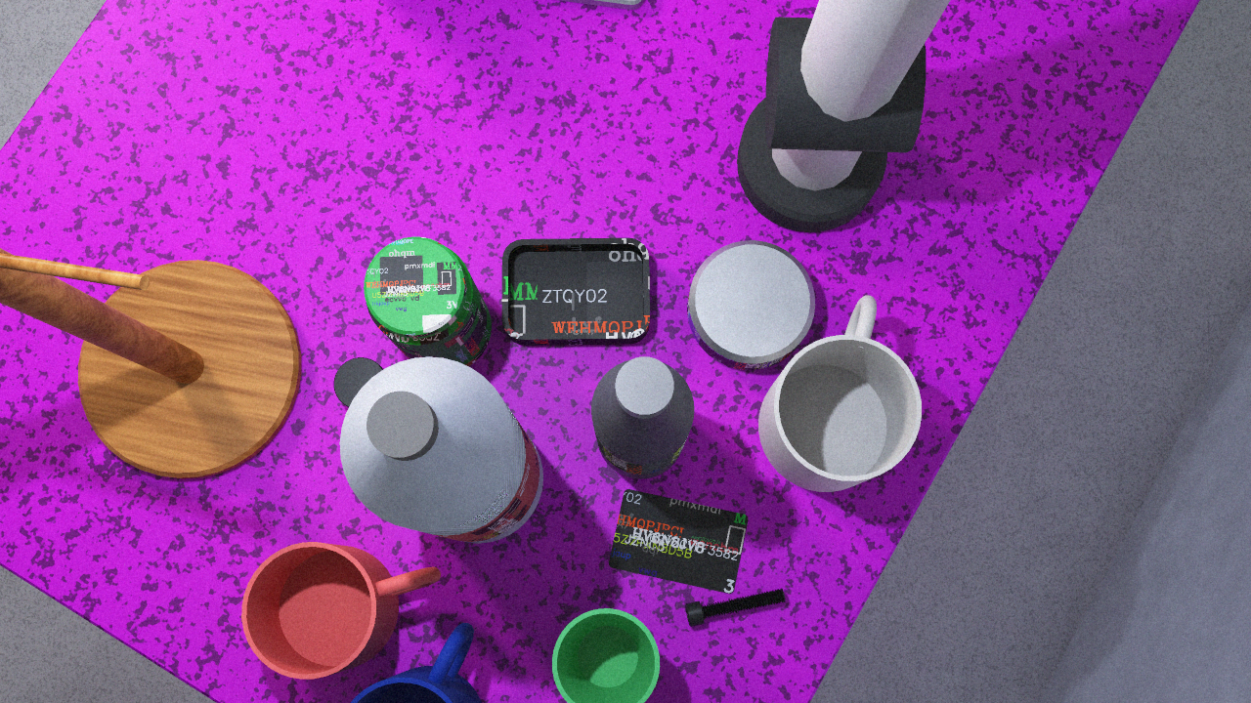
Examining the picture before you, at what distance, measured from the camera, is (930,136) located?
932mm

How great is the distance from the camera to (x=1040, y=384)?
1590 mm

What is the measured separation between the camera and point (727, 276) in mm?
879

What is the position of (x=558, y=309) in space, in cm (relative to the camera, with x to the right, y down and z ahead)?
(-4.6, -2.9, 90.8)

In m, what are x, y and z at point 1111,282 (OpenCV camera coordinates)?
(0.598, -0.085, 1.612)

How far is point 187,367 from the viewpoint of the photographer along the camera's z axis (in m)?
0.861

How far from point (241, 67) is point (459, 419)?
0.443m

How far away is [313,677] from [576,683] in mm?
162

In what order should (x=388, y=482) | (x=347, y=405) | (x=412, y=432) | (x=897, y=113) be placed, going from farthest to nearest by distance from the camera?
(x=347, y=405) > (x=897, y=113) > (x=388, y=482) > (x=412, y=432)

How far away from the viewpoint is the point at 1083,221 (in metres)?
1.625

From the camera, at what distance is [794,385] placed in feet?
2.944

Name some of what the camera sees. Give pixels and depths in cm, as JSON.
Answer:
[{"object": "jar", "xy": [427, 301], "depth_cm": 77.3}]

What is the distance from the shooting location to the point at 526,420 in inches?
35.34

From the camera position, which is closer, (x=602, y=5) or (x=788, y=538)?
(x=788, y=538)

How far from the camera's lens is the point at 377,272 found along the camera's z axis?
776 millimetres

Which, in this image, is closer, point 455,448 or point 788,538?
point 455,448

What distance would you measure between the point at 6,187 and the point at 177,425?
8.62 inches

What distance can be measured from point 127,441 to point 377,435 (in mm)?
374
